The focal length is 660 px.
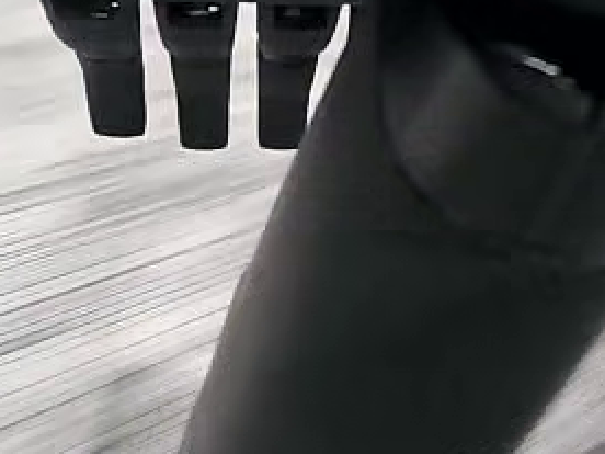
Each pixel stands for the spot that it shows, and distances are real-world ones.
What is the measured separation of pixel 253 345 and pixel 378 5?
1.93 inches

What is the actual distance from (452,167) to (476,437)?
41mm

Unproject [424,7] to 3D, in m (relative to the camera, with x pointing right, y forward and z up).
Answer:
(0.012, 0.066, 0.021)

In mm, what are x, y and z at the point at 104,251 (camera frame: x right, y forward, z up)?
(-191, 626, -23)

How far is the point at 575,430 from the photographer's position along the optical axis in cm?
78.1

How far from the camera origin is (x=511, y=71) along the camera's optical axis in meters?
0.065

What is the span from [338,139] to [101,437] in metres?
0.578

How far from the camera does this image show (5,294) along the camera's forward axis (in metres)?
0.586

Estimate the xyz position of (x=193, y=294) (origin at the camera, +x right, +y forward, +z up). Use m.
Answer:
(-0.108, 0.649, -0.067)

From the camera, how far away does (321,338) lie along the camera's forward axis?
8.7 centimetres

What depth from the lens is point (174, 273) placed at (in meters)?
0.646

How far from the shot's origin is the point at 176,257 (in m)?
0.651

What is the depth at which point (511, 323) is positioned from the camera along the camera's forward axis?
8.2 centimetres

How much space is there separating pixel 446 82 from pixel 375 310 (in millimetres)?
30

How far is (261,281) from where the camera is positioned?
91 mm

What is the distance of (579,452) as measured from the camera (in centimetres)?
77.6
